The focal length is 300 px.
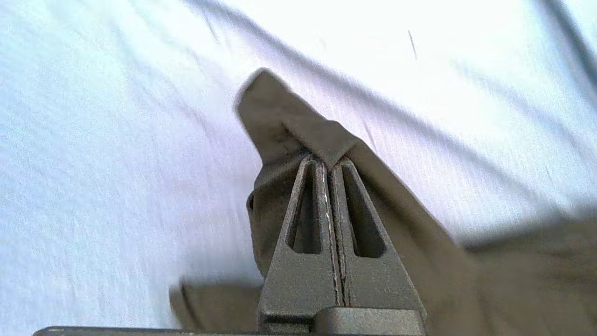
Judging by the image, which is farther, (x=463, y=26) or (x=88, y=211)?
(x=463, y=26)

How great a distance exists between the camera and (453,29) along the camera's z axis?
33.2 cm

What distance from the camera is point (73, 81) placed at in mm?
268

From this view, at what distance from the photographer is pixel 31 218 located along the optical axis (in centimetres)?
22.4

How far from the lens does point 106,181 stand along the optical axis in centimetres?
23.9

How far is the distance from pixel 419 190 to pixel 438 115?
0.263 ft

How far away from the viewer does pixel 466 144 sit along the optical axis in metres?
0.28

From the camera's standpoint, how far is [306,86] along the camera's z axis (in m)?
0.29

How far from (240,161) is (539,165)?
28.0 cm

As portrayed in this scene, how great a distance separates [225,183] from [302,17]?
0.639ft

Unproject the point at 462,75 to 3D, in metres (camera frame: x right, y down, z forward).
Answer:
(0.168, -0.099, 0.311)

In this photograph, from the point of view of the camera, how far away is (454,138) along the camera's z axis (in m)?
0.28

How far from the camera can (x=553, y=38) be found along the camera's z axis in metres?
0.34

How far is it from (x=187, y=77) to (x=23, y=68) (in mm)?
145

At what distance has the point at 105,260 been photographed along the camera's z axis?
0.22 meters

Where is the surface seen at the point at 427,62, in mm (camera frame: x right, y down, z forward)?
(131, -112, 309)

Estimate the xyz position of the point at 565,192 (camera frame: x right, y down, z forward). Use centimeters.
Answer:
(25.0, 1.8, 28.2)

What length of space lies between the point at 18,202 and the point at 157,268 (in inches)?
4.77

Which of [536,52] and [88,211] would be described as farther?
[536,52]

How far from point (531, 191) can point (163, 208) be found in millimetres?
320

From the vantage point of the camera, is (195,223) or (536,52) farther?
(536,52)
